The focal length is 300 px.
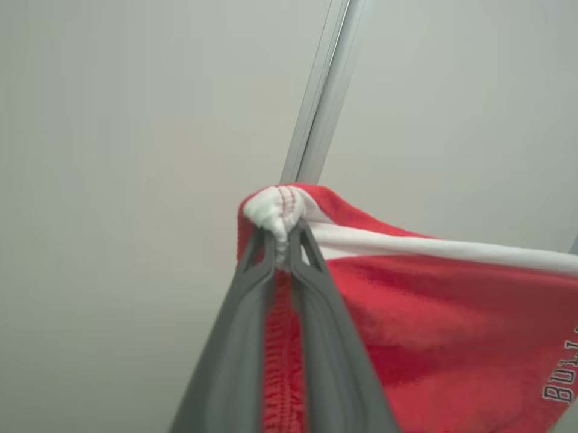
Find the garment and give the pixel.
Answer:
(446,337)

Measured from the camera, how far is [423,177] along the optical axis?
22.47 inches

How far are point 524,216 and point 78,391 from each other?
3.306 ft

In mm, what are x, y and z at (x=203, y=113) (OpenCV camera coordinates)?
(-116, -140, 394)

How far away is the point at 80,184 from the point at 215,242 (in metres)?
0.19

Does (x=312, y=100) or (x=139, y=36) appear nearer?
(x=139, y=36)

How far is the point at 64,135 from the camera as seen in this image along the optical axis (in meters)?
0.34

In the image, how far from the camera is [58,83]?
1.060ft

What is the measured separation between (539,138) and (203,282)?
2.671 ft

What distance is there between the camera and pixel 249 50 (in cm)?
39.4

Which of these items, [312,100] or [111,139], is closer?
[111,139]

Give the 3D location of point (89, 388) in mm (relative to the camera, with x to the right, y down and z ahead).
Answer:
(-303, 262, 442)

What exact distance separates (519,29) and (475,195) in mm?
344

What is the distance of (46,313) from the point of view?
389 millimetres

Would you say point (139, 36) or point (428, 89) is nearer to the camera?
point (139, 36)

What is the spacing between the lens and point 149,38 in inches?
13.58

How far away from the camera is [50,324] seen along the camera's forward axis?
15.53 inches

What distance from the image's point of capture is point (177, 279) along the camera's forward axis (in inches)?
17.52
